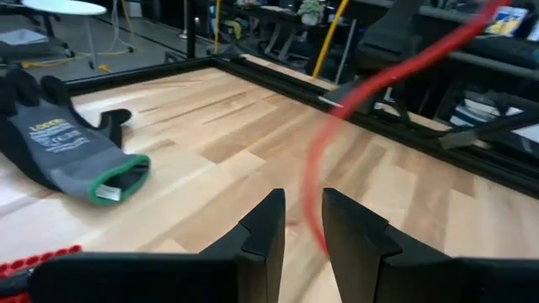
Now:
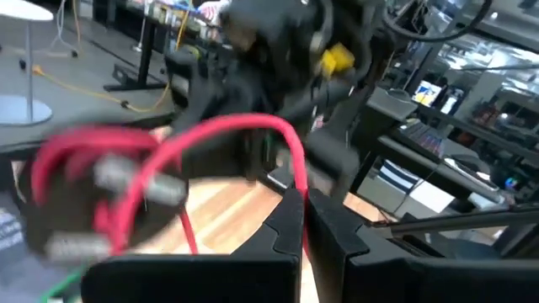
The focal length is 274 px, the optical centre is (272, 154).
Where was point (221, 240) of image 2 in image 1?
[273, 152]
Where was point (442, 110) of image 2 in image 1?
[530, 38]
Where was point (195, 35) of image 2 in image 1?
[233, 3]
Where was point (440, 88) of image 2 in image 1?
[525, 12]
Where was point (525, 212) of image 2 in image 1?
out of view
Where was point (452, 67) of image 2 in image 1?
out of view
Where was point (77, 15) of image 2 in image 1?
[128, 16]
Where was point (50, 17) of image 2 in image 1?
[103, 10]
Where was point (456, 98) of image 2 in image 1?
out of view
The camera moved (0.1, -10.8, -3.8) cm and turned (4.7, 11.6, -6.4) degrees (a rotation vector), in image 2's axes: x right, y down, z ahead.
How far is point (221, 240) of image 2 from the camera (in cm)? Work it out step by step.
Same point in image 1: (273, 152)
Lens distortion: small
With the camera's turn undone = (273, 152) rotated by (-4.7, -11.6, 6.4) degrees = (216, 172)
Parallax in y = 172 - 240 = -68 px
Pixels from centre = 172 - 154 = 18 px
Depth = (focal length · move down - pixels from centre · move ahead) / parallax = (274 · (-10.8) - 18 · (-3.8)) / (-68) = (-2959.2 - (-68.4)) / (-68) = -2890.8 / (-68) = 42.5 cm
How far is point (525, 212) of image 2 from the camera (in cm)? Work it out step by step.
Same point in image 1: out of view, so can't triangulate
Depth ≈ 41.5 cm
